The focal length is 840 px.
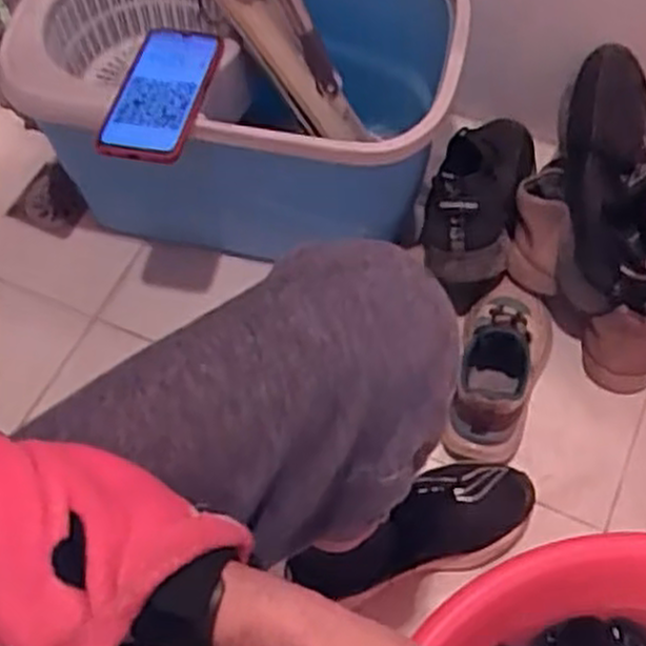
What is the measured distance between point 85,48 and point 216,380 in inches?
27.40

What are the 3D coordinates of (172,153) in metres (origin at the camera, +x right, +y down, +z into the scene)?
(-0.133, -0.150, 0.744)

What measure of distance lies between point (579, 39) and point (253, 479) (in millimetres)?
802

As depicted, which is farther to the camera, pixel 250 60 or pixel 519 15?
pixel 519 15

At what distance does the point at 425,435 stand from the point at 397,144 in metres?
0.416

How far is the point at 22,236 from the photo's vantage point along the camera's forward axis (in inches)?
42.47

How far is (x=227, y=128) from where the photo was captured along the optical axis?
0.782 meters

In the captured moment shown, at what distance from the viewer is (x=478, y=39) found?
1062mm

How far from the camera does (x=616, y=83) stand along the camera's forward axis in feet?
3.104

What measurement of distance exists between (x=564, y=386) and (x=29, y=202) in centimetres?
71.3

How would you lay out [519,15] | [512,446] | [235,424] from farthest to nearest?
[519,15], [512,446], [235,424]

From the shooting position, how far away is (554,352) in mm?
962

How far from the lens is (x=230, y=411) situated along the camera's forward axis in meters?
0.402

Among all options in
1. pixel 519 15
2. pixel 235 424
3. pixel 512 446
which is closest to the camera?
pixel 235 424

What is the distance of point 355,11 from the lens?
99.3 cm

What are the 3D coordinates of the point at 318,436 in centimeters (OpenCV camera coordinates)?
(-0.2, 5.4, 40.3)

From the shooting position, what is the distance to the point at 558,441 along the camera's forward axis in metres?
0.905

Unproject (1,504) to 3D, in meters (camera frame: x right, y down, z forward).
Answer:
(-0.137, 0.077, 0.358)

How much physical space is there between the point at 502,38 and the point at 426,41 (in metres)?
0.114

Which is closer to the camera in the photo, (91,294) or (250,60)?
(250,60)

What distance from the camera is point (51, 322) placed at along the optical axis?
40.99 inches

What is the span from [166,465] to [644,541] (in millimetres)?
452

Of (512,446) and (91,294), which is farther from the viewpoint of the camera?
(91,294)
